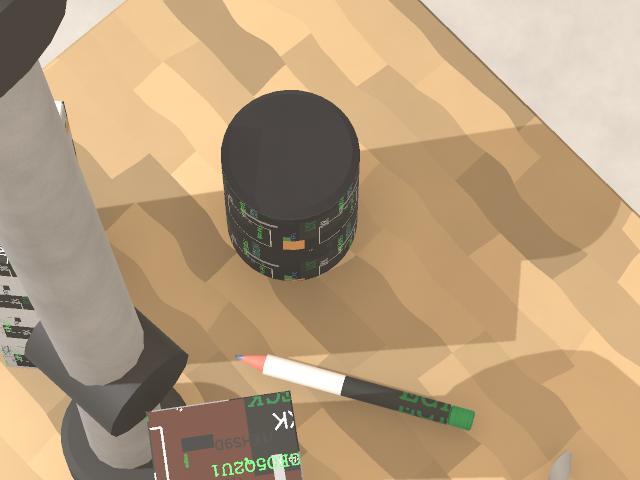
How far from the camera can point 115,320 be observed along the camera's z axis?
3.827 ft

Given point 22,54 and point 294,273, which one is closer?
point 22,54

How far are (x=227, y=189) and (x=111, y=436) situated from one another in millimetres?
150

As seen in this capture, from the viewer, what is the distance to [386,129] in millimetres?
1503

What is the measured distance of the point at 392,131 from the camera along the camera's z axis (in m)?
1.502

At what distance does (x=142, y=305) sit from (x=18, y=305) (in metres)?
0.133

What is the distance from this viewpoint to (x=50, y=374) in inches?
49.80

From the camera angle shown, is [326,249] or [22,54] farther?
[326,249]

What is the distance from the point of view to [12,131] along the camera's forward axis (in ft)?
2.983

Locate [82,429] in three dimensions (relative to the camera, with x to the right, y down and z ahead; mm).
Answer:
(-128, 102, 1406)

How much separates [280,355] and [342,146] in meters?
0.141

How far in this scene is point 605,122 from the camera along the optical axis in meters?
2.521

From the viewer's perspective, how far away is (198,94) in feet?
4.954

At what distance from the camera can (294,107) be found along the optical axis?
1.388 meters

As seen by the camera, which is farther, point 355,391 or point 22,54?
point 355,391

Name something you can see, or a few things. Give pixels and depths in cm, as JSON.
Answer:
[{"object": "can", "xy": [291, 184], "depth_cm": 137.4}]

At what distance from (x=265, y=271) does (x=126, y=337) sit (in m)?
0.268

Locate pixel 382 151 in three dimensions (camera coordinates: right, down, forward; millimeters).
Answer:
(36, -51, 1498)
